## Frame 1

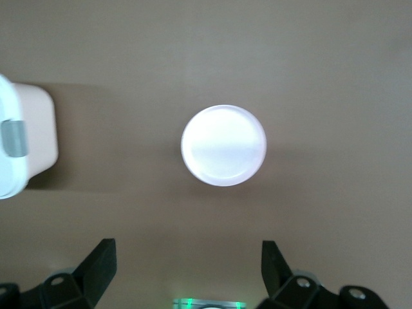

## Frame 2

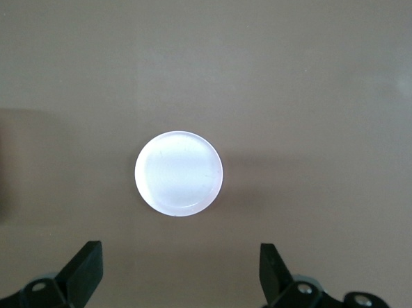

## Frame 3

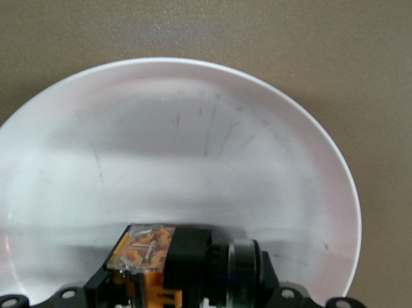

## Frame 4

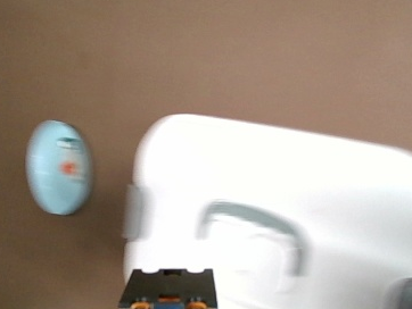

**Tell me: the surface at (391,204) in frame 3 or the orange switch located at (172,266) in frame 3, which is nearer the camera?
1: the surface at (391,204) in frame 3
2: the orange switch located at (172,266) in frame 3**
2: the orange switch located at (172,266) in frame 3

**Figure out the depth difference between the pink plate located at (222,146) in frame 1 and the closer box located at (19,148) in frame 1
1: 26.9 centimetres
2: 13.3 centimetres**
2: 13.3 centimetres

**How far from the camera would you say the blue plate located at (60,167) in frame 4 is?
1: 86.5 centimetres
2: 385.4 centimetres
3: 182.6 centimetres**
1: 86.5 centimetres

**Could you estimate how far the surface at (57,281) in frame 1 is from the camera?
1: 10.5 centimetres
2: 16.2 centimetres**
1: 10.5 centimetres

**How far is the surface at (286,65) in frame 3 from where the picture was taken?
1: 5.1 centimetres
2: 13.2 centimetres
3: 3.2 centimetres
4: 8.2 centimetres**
2: 13.2 centimetres

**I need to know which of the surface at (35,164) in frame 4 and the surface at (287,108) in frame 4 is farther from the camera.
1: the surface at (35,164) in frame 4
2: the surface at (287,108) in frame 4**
1: the surface at (35,164) in frame 4

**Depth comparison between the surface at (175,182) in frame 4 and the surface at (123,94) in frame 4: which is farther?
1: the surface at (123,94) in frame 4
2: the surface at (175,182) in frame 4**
1: the surface at (123,94) in frame 4

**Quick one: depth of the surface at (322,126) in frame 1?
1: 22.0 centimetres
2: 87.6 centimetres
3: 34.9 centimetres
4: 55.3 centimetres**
4: 55.3 centimetres

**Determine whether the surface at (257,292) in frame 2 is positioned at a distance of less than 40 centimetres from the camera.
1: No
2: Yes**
1: No

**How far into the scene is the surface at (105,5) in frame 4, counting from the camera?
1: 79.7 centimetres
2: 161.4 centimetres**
1: 79.7 centimetres

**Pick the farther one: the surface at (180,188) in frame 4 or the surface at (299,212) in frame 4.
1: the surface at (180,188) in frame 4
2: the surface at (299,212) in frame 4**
1: the surface at (180,188) in frame 4

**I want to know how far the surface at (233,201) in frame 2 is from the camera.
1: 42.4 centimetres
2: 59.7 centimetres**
2: 59.7 centimetres

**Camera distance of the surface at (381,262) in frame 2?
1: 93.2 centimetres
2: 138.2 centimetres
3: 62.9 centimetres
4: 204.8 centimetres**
3: 62.9 centimetres

